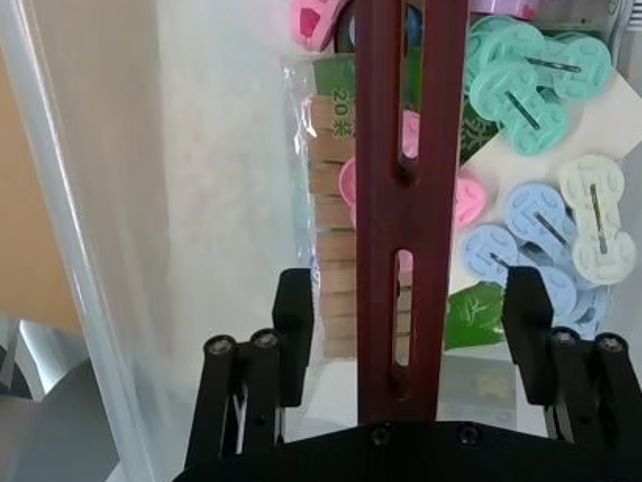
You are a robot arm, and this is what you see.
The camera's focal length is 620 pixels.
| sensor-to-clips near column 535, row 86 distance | 22.5 centimetres |
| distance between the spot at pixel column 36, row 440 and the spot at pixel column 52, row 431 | 1.2 centimetres |
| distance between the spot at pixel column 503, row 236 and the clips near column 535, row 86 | 6.4 centimetres |
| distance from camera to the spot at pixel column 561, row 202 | 24.6 centimetres |
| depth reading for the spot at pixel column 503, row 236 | 25.4 centimetres |
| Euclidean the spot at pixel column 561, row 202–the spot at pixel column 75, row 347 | 57.6 centimetres |
